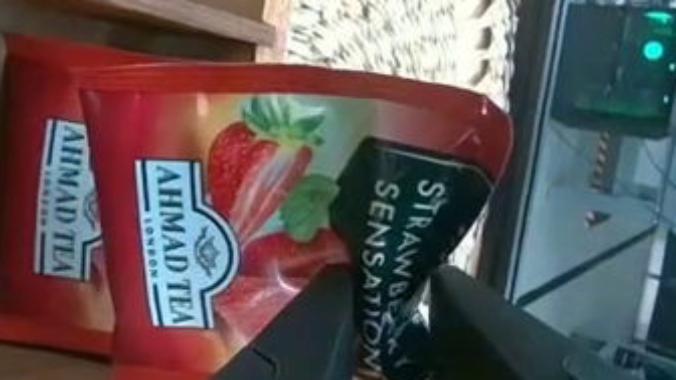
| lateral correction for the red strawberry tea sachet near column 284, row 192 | left |
